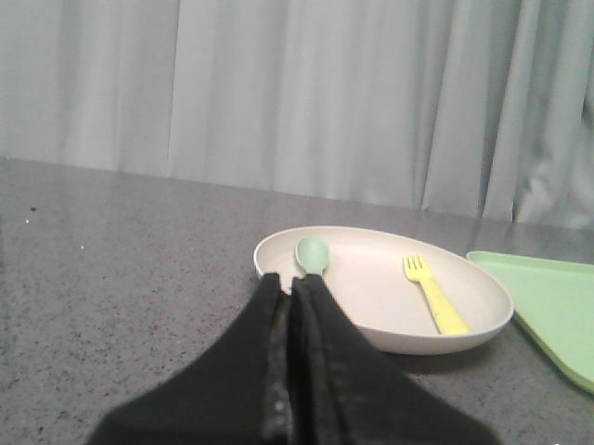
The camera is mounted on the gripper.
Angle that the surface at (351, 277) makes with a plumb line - 86 deg
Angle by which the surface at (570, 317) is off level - 1 deg
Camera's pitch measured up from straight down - 73 deg
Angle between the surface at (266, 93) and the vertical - 1 deg
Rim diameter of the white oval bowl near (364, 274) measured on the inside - 21.3 cm
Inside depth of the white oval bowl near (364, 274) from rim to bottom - 2.7 cm
